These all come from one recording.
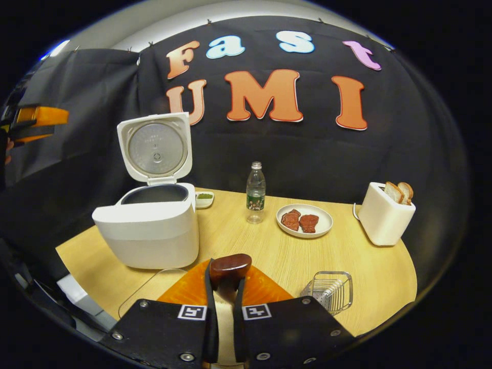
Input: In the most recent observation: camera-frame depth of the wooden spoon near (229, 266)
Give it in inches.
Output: Roughly 3.9 inches from the viewpoint.
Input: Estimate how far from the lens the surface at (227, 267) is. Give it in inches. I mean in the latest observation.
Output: 3.8 inches from the camera.
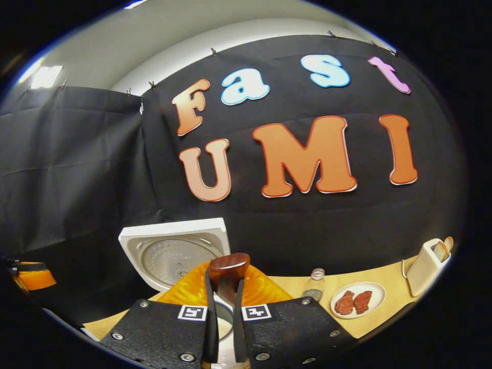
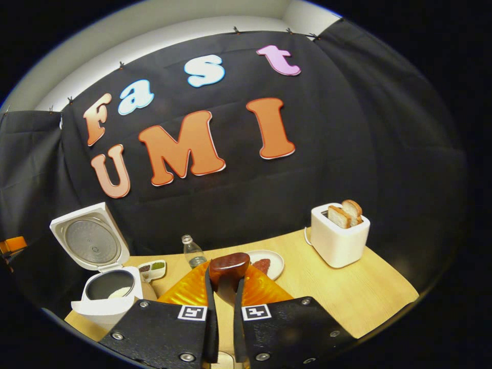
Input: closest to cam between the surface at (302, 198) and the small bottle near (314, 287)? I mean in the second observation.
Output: The small bottle near (314, 287), by the look of it.
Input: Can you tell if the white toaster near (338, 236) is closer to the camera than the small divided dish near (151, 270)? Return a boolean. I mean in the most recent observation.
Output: True
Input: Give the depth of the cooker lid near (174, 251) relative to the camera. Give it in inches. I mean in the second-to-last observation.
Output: That's 11.2 inches.
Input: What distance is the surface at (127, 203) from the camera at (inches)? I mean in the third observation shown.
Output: Approximately 27.3 inches.
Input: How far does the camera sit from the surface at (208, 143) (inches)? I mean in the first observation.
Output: It's about 32.2 inches away.
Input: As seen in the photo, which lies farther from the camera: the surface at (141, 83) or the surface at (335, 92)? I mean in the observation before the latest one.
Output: The surface at (141, 83) is further.
